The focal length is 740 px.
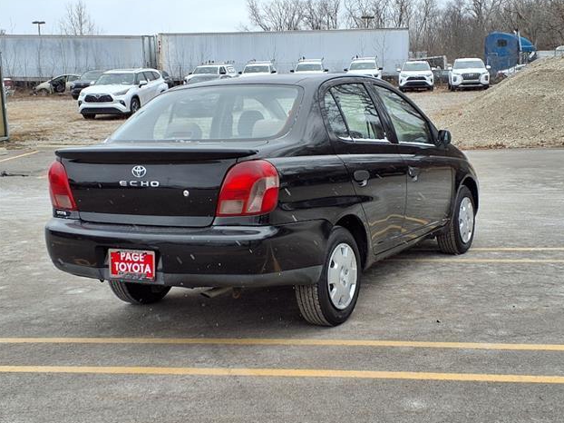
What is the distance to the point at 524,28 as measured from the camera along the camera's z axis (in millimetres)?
71475

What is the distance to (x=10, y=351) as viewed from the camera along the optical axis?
4.86 m

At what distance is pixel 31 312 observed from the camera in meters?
5.69

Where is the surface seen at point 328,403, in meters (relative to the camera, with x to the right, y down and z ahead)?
(0.24, 0.99, 3.79)

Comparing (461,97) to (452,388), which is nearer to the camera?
(452,388)

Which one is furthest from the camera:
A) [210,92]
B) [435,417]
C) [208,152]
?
[210,92]

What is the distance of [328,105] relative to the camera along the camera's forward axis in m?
5.18

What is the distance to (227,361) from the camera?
4.45 m

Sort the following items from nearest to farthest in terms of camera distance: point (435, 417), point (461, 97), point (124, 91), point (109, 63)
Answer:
point (435, 417) → point (124, 91) → point (461, 97) → point (109, 63)

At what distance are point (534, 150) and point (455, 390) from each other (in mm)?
14673

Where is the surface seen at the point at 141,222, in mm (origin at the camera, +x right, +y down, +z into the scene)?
(-874, 70, 4566)

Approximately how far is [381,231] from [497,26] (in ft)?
261

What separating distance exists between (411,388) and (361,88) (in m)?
2.62

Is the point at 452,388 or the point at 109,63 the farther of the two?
the point at 109,63

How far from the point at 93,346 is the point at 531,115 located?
17.1 metres

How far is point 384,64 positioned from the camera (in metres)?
46.9

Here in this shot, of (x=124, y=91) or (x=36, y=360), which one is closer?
(x=36, y=360)

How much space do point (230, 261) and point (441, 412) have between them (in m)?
1.46

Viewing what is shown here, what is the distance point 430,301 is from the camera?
5.45 m

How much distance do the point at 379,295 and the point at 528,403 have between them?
2.07 meters

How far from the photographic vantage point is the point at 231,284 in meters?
4.37

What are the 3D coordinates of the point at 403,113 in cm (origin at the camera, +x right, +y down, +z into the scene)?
(102, -83, 622)

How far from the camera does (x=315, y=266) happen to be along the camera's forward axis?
4585 millimetres
